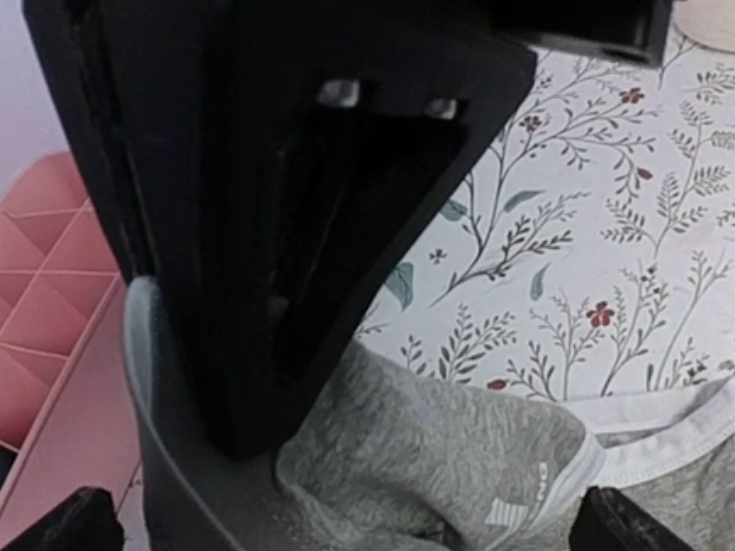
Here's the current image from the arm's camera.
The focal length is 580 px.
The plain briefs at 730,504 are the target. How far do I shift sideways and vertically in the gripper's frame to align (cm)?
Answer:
Right by 14.2 cm and down by 7.5 cm
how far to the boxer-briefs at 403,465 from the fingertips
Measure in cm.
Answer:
2.5 cm
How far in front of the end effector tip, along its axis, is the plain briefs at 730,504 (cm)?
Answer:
4.4 cm
